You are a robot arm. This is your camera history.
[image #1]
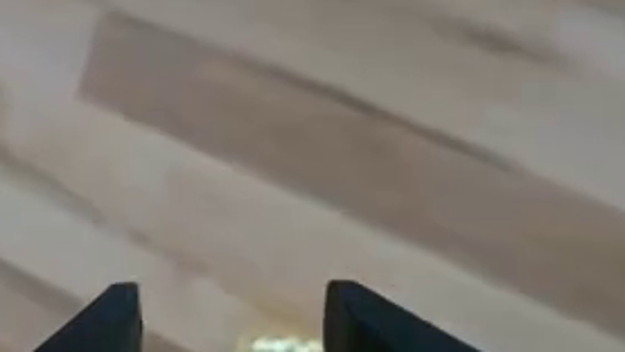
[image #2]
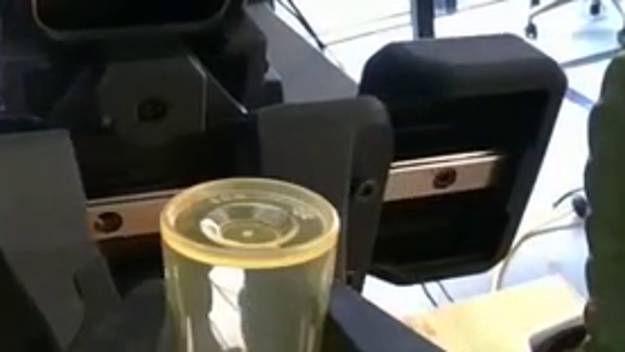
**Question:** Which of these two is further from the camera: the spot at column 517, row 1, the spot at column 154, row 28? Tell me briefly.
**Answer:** The spot at column 517, row 1 is farther.

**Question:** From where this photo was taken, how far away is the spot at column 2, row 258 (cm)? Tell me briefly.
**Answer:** Looks like 12.4cm.

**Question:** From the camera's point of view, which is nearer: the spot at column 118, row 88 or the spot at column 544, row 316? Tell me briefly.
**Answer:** The spot at column 118, row 88, I think.

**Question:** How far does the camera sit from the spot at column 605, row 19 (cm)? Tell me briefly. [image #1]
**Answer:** Maybe 25.3cm.

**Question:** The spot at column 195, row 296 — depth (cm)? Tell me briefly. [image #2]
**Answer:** Somewhere near 8.9cm.

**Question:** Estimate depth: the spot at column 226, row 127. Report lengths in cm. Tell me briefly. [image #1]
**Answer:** About 27.9cm.

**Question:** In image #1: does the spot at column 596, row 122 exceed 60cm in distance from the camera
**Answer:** nope

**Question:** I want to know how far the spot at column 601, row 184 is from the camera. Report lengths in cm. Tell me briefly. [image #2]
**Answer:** Approximately 44.1cm.

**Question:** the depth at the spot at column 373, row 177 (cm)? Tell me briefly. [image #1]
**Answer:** The spot at column 373, row 177 sits about 27.8cm away.

